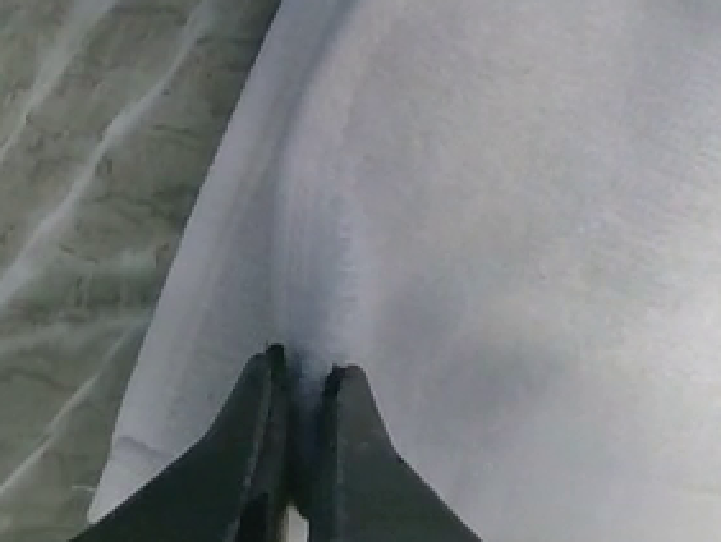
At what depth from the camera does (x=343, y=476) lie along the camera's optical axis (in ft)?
0.321

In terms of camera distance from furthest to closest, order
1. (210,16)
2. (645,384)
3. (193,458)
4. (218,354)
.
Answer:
(645,384) → (218,354) → (210,16) → (193,458)

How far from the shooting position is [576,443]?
0.185 metres

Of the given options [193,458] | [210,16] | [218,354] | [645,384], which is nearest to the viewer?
[193,458]

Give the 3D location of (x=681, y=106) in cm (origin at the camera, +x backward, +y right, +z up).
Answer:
(-15.8, 5.1, 2.6)

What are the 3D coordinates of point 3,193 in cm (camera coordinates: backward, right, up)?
(-14.0, -5.0, 1.1)

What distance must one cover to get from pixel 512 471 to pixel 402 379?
32 mm

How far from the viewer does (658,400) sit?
18.4cm

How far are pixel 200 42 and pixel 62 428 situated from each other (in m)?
0.065

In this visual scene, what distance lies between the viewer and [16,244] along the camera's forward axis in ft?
0.471

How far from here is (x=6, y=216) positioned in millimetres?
141

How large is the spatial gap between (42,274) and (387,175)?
0.053 metres

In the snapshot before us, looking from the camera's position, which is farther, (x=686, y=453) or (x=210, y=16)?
(x=686, y=453)

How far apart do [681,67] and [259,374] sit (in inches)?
3.18

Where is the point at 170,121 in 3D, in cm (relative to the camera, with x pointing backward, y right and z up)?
(-14.2, -2.7, 2.1)

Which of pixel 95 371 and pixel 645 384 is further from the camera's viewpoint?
pixel 645 384

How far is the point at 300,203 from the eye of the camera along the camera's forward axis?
151 mm

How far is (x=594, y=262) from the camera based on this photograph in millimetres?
167

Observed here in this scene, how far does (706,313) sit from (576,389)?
0.027 metres

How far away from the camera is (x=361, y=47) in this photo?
0.143 metres

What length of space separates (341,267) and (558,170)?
3.8cm

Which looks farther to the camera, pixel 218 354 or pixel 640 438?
pixel 640 438

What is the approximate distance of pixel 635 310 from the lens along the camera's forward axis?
173 mm
